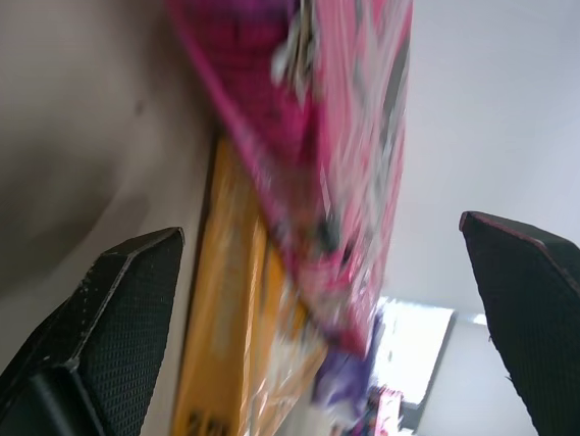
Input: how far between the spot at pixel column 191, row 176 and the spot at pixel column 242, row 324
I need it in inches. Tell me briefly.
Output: Looks like 2.0 inches.
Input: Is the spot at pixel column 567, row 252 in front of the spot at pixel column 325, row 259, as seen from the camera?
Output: yes
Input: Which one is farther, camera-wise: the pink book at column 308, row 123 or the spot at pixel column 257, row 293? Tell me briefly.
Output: The spot at pixel column 257, row 293 is deeper.
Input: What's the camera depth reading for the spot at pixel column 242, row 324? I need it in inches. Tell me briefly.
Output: Close to 5.3 inches.
